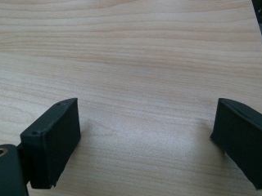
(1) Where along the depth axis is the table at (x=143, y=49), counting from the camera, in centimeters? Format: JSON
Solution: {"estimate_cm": 13.7}
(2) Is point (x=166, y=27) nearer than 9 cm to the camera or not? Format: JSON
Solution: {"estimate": false}
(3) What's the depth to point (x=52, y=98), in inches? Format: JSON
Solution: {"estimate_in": 4.6}
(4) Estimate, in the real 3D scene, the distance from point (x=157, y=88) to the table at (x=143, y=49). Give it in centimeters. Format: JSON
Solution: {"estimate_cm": 3.6}
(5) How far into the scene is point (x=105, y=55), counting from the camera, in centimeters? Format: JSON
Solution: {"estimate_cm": 13.4}
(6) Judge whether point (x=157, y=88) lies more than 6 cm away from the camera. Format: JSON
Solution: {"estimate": true}
